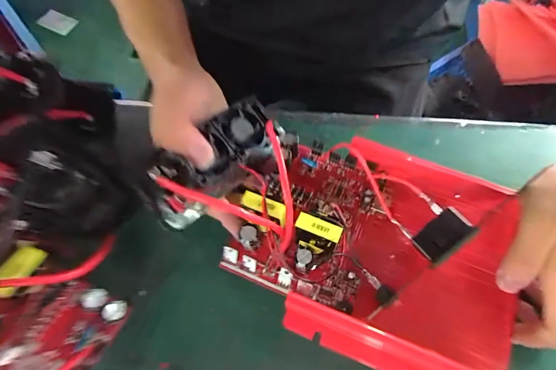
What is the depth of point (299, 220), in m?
0.229
